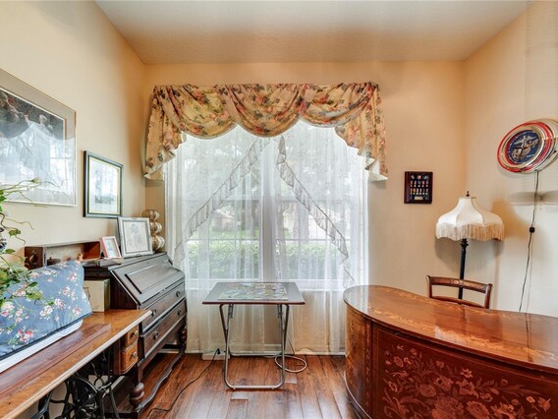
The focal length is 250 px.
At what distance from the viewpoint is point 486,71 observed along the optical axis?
2.37 metres

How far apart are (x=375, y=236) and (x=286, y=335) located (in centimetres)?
132

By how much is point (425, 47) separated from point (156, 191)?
2.93 m

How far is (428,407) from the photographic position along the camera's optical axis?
1.29 m

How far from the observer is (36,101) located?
4.24 feet

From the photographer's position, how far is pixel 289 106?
2.35 metres

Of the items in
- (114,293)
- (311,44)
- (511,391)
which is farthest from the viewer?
(311,44)

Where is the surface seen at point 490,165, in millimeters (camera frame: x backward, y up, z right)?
(-2323, 390, 1882)

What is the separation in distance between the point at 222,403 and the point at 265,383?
38 cm

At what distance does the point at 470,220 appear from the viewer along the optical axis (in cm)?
207

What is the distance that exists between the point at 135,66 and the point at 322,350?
10.8ft

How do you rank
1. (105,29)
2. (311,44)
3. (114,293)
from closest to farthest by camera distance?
(114,293)
(105,29)
(311,44)

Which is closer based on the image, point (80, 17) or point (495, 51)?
point (80, 17)

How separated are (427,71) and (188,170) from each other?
2.60 m

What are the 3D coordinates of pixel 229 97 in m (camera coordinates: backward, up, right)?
(-2.33, 1.06, -0.48)

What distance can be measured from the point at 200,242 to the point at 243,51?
6.10ft

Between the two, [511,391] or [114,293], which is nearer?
[511,391]

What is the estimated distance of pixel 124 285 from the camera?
1530mm

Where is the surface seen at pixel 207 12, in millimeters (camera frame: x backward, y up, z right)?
(-1864, 1501, -548)

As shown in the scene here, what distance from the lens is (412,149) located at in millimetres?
2582

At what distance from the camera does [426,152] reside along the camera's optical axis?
2589 millimetres

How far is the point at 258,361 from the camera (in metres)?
2.33

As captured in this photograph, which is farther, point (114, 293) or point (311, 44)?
point (311, 44)
